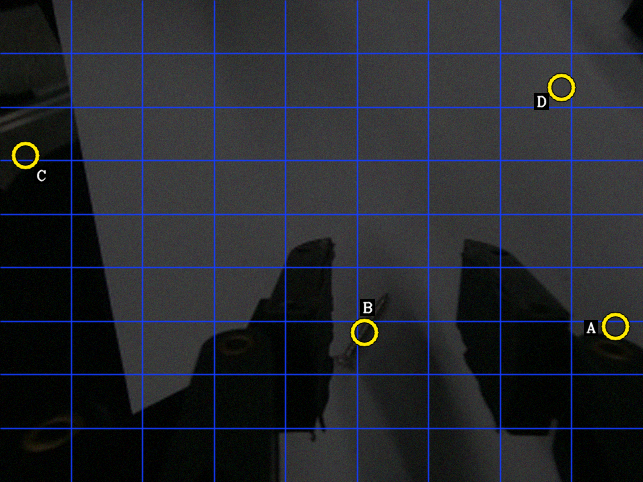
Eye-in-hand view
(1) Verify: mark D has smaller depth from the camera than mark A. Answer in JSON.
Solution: {"estimate": false}
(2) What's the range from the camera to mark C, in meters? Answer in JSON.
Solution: {"estimate_m": 1.216}
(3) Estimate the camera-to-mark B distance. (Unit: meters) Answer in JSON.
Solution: {"estimate_m": 0.124}
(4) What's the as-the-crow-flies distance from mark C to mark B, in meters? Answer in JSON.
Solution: {"estimate_m": 1.376}
